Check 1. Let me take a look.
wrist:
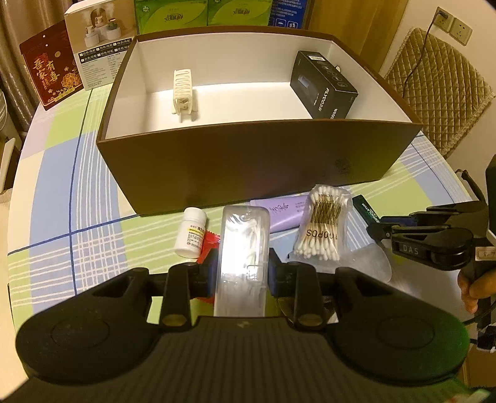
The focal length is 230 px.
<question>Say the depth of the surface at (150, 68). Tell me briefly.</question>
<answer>31.2 cm.</answer>
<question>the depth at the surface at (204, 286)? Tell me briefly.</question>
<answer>Approximately 10.3 cm.</answer>
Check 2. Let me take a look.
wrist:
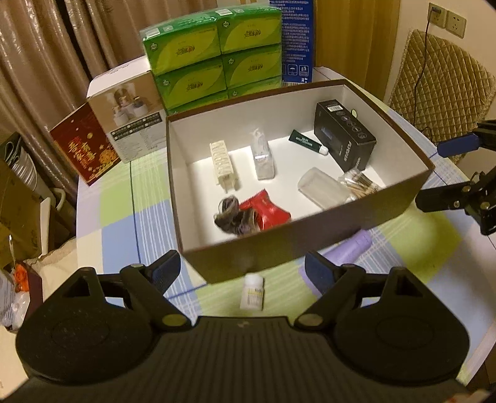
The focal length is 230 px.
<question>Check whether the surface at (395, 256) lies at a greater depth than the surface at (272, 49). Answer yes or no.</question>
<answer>No</answer>
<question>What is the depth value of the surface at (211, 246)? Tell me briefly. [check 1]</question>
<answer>Its depth is about 22.5 cm.</answer>
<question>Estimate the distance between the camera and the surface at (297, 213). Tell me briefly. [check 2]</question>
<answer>Somewhere near 35.7 cm.</answer>
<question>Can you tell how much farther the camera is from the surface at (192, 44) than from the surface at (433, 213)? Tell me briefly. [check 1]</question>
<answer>It's 9.4 cm farther away.</answer>
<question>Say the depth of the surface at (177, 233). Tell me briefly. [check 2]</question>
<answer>Close to 22.8 cm.</answer>
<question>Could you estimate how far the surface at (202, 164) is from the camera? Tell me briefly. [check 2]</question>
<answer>It's roughly 43.9 cm from the lens.</answer>
